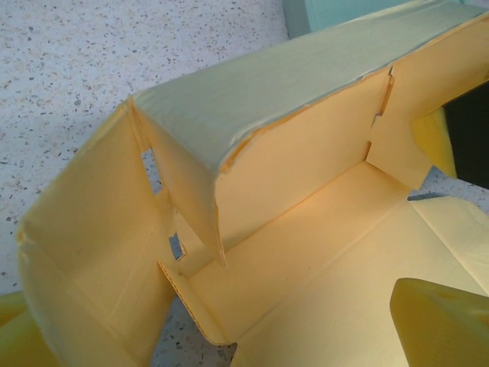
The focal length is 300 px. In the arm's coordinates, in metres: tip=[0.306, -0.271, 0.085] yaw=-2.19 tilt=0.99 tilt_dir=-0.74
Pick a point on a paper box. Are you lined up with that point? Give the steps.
Paper box: at (291, 162)
Spot straight below the gripper: (225, 313)
Error right in the image ≈ 0.028 m
Error up in the image ≈ 0.070 m
Image right, in the arm's axes = (cos(yaw), sin(yaw)) = (cos(-2.19), sin(-2.19)) = (-0.580, -0.814)
Image up, in the arm's axes = (-sin(yaw), cos(yaw)) = (0.814, -0.580)
Move = error right · image right + error up · image up = 0.028 · (-0.580, -0.814) + 0.070 · (0.814, -0.580) = (0.041, -0.063) m
Goal = tip + move = (0.306, -0.271) + (0.041, -0.063) = (0.347, -0.334) m
Length of the move = √(0.041² + (-0.063)²) = 0.075 m
Lined up (within 0.02 m)? 0.075 ≥ 0.02, so no
